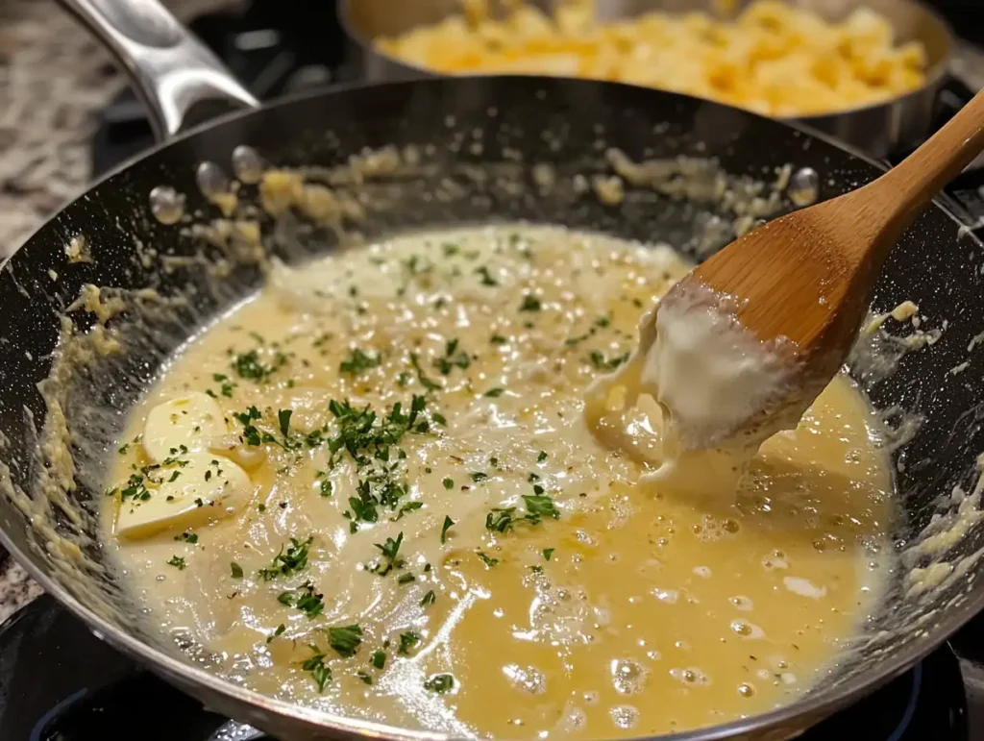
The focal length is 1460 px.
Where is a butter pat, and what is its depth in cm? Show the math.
Position in the image: (186, 496)
Edges: (116, 523), (245, 474)
Apparent size = sqrt((245 - 116)^2 + (523 - 474)^2) = 138 px
True size: about 3.7 cm
Depth = focal length * true size / apparent size = 1460 * 3.7 / 138 = 39.1 cm
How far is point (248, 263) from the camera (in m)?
0.490
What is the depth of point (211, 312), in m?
0.477
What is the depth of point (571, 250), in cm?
51.0
